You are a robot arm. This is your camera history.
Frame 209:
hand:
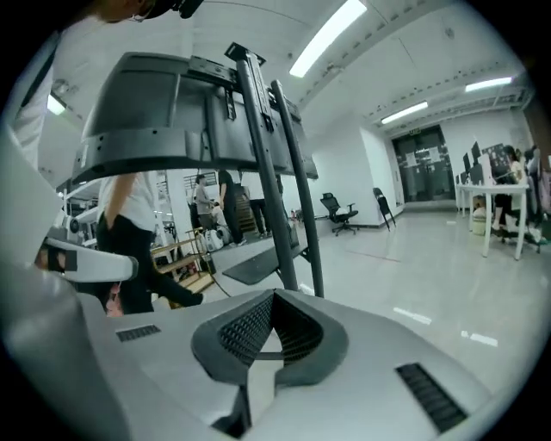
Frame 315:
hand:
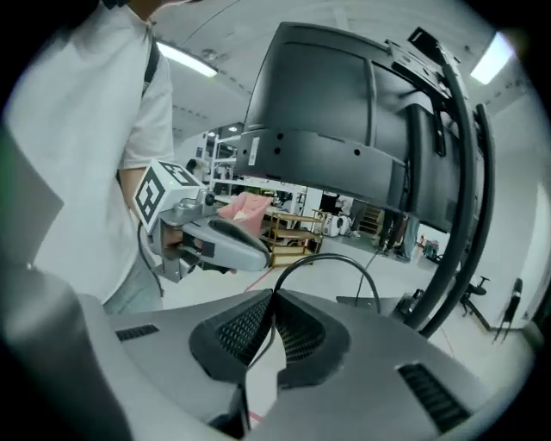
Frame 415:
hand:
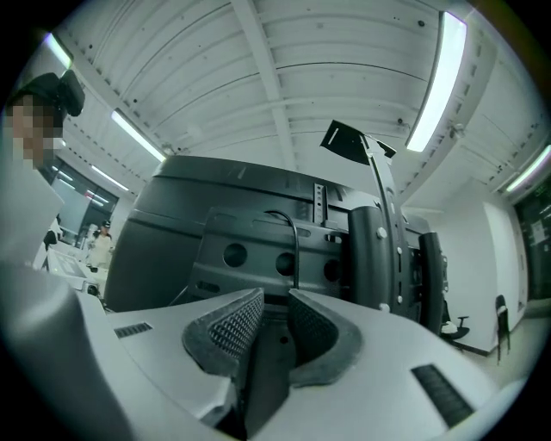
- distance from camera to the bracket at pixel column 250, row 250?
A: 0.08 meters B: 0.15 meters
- B
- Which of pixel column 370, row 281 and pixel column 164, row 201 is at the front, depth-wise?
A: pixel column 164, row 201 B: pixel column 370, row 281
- B
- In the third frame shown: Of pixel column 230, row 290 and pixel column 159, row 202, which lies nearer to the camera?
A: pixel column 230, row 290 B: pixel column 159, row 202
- A
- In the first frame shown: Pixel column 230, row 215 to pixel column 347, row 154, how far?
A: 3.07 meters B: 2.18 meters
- A
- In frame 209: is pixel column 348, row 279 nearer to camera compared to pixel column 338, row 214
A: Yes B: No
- A
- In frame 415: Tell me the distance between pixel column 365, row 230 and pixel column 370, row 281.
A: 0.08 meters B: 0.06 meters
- B
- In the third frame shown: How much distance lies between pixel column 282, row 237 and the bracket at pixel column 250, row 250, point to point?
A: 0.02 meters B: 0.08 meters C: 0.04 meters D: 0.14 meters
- C
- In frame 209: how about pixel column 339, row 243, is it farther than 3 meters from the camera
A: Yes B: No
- B
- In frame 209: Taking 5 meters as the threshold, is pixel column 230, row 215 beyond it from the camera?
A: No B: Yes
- A
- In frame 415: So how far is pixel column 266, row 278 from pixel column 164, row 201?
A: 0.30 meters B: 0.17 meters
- A
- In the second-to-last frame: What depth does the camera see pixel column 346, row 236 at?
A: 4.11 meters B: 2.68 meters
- B
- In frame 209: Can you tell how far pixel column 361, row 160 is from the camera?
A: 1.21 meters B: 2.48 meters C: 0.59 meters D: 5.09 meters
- B
